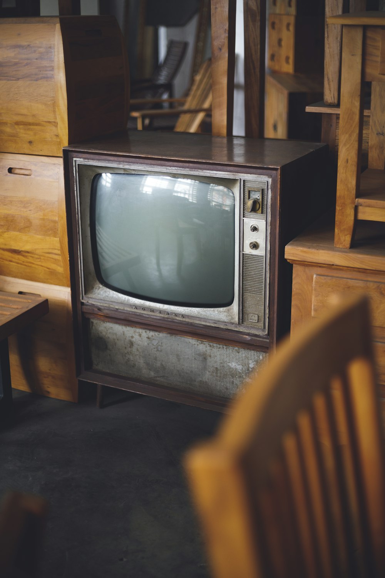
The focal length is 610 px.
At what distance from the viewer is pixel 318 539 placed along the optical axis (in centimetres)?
65

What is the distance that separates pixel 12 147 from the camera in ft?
6.99

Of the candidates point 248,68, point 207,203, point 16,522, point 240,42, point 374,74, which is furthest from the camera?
point 240,42

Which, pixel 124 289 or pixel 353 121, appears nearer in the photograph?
pixel 353 121

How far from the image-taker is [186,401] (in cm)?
203

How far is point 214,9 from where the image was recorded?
6.75ft

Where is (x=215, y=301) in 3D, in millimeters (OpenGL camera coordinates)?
(71, -38, -1896)

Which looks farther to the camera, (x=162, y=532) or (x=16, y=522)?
(x=162, y=532)

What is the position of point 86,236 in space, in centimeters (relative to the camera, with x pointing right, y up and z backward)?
(-35, 17, -203)

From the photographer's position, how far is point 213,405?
1.99 m

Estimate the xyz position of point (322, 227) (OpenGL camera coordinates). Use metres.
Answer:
(0.40, 0.19, -1.85)

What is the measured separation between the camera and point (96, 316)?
213 centimetres

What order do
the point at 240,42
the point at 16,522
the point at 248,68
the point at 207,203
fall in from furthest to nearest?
the point at 240,42 > the point at 248,68 > the point at 207,203 > the point at 16,522

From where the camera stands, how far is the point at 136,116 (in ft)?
14.0

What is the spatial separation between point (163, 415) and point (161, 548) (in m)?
0.66

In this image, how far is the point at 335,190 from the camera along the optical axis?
208cm

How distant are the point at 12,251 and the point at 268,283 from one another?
102cm

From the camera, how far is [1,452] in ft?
6.69

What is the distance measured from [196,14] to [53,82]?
582cm

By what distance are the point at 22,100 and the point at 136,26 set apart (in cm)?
598

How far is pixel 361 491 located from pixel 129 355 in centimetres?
146

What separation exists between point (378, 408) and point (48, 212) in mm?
1596

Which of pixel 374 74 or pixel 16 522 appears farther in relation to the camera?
pixel 374 74
